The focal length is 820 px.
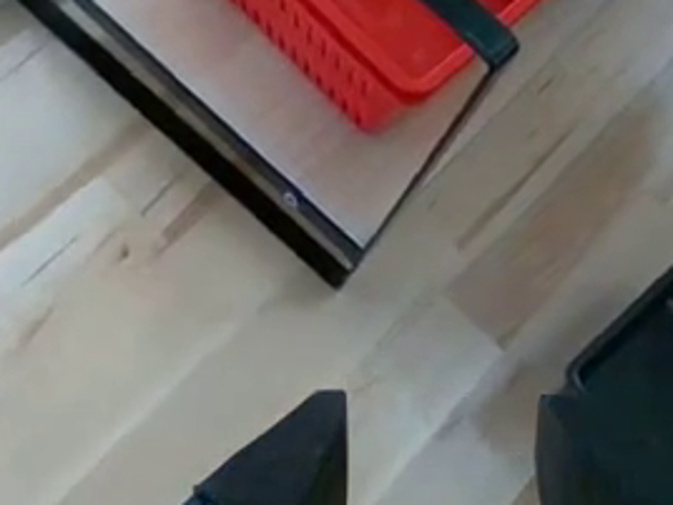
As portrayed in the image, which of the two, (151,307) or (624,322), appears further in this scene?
(151,307)

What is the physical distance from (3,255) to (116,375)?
2.68 inches

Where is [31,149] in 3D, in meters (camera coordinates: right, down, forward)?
(-0.130, -0.044, 0.357)

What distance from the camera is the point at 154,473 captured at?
12.59 inches

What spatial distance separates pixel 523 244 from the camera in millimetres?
386

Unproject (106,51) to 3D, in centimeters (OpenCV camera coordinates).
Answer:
(-10.4, -9.1, 38.2)

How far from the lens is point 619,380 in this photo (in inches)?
14.49

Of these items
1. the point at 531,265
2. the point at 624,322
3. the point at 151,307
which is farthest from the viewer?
the point at 531,265

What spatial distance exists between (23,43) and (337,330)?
0.189m

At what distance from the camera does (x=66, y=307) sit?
336 mm

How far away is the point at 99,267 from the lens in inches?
13.56

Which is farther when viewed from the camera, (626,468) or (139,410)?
(139,410)

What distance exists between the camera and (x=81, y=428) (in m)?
0.321

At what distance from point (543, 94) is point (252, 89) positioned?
165 millimetres

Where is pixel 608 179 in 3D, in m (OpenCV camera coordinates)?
(0.138, -0.037, 0.407)

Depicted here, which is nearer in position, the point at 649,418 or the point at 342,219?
the point at 342,219

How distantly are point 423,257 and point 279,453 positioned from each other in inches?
11.57

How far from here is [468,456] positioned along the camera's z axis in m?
0.345

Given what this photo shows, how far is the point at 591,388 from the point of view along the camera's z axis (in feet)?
1.196

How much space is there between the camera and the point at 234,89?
33.2 cm

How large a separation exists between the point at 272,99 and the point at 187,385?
12.1 cm

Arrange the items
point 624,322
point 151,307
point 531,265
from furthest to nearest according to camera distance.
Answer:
point 531,265 → point 151,307 → point 624,322

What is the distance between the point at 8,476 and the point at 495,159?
10.09 inches
